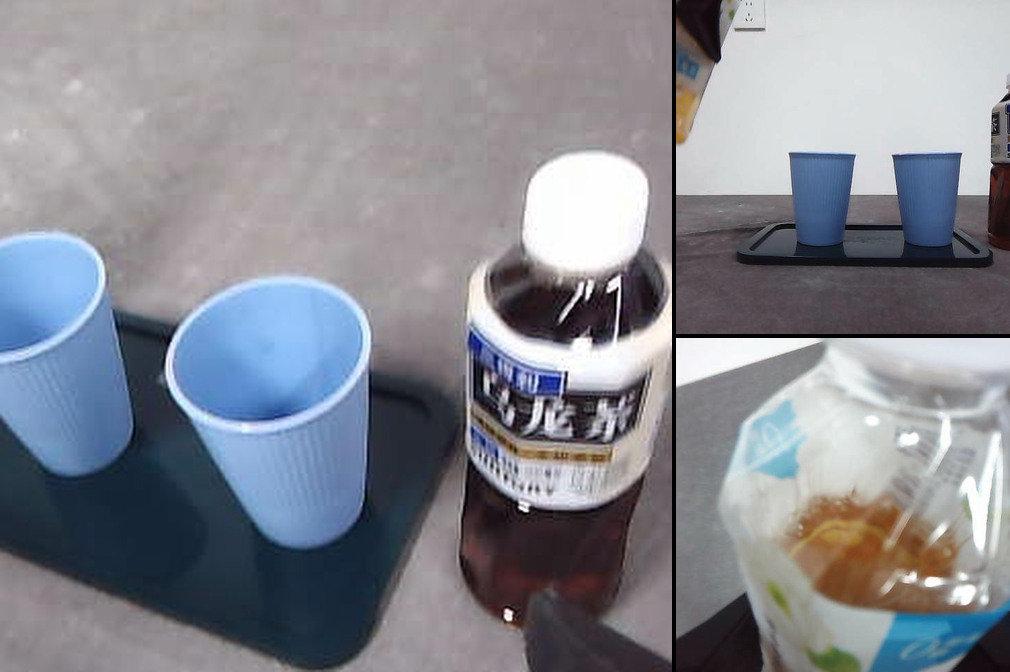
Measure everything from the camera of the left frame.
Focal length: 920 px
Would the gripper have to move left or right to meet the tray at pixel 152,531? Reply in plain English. To reach the tray at pixel 152,531, the hand has to go left.
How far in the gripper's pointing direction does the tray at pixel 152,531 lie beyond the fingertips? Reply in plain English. The gripper's remaining advance to be level with the tray at pixel 152,531 is 11.5 inches.
